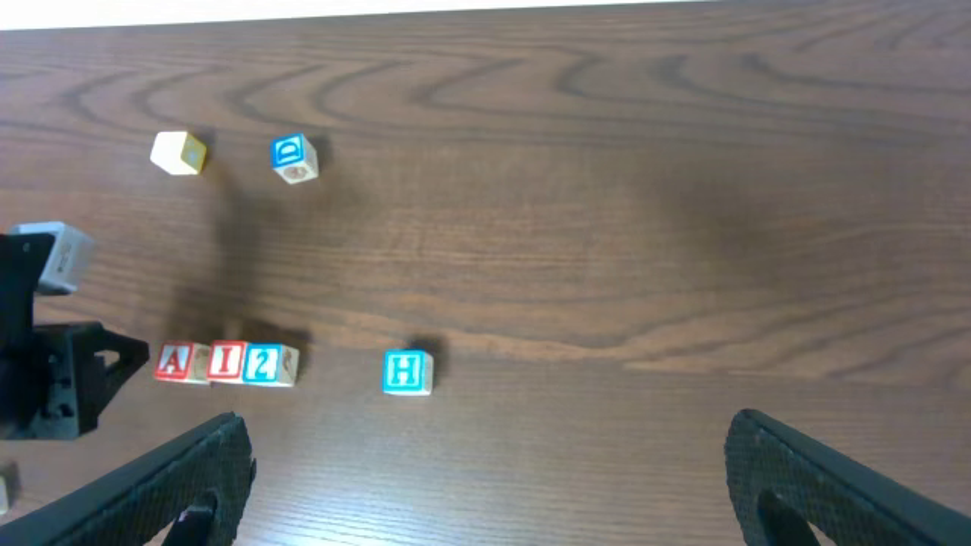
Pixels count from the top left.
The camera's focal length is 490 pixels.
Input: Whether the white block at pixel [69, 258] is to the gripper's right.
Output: No.
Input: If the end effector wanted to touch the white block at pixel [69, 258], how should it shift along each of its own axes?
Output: Left by 0.259 m, down by 0.049 m, forward by 0.207 m.
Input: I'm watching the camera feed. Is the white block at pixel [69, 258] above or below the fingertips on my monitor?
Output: Above.
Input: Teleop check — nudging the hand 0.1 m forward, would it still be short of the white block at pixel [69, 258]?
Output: Yes.
